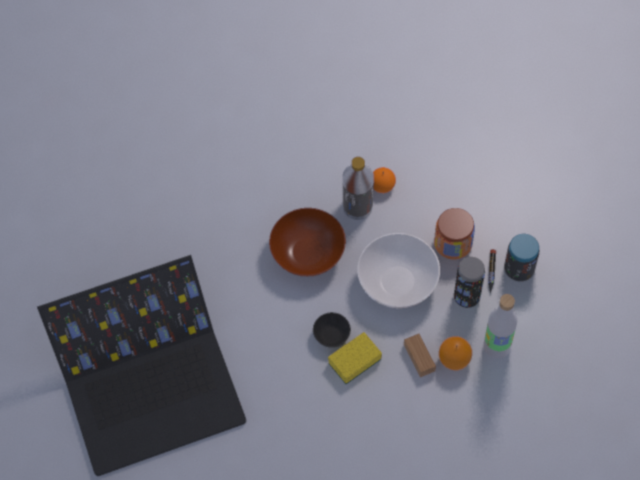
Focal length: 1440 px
Input: 7 m: is the jar located at <469, 282> farther than that from the camera?
Output: No.
Input: what depth is the bowl located at <307, 241> at
I need it in m.
Output: Its depth is about 3.24 m.
Input: What is the distance between the camera and the sponge located at <355, 358> (m)?
Output: 3.08 m or so.
